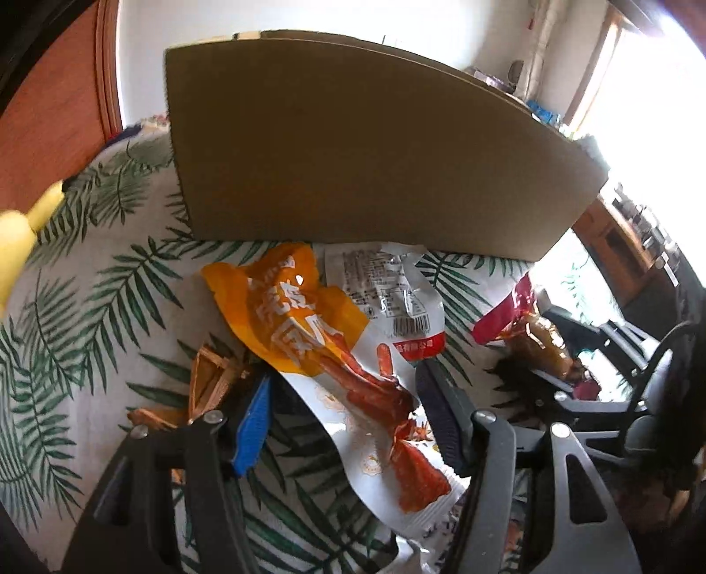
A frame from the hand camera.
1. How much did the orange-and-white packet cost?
Can't tell from the photo.
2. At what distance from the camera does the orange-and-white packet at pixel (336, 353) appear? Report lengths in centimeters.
11.4 centimeters.
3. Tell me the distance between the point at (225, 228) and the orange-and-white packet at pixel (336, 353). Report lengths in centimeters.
10.3 centimeters.
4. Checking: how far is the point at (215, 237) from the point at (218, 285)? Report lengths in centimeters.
5.0 centimeters.
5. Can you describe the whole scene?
Shiny packets and some brown items lie on a white cloth printed with green leaves, with black gripper jaws in the foreground. A big brown cardboard box stands behind them, and part of something yellow shows at the left edge. Bright light comes in from the right, where some cluttered wooden furniture can be seen.
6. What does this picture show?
A black gripper is reaching toward snack packets on a leaf-patterned cloth, with a large cardboard box standing behind them.
